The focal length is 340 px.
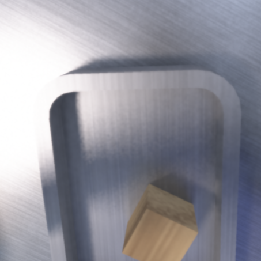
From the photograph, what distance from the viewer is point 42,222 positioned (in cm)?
14.9

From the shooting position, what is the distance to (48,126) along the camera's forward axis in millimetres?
117

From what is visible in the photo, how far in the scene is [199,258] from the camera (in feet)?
0.471

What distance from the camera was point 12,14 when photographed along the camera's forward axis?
0.411 feet

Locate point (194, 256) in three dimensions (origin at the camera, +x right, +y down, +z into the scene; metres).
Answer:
(0.027, 0.054, 0.144)

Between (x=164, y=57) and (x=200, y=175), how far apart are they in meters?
0.048

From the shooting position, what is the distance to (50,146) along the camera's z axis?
11.9 centimetres

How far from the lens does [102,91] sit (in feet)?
0.417

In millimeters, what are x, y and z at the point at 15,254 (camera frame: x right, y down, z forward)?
(-51, 55, 155)

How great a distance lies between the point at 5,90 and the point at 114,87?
0.048m

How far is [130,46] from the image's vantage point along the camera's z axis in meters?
0.125

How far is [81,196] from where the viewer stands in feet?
0.460

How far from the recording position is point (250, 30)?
11.9cm

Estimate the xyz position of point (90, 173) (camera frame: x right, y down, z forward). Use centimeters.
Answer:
(-1.6, 1.7, 13.7)
